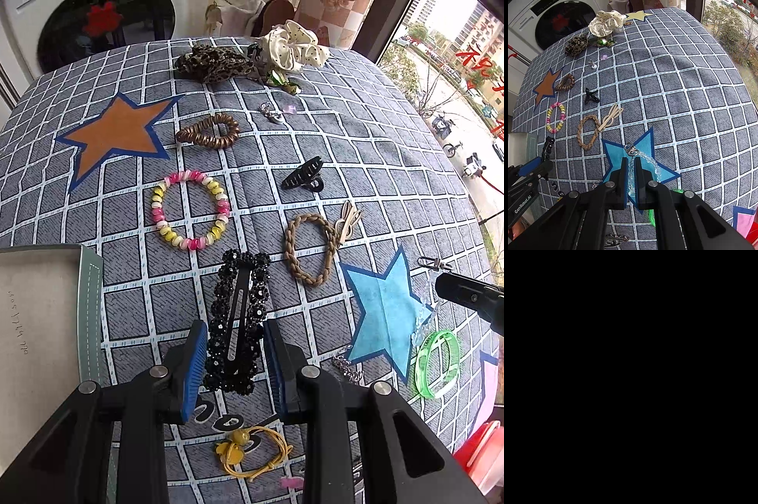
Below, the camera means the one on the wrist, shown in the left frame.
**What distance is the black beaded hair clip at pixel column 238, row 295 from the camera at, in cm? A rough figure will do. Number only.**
13

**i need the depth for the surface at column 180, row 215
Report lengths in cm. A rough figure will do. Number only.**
19

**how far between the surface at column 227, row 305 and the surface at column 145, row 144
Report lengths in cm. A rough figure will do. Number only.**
19

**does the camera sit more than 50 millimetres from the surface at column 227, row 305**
yes

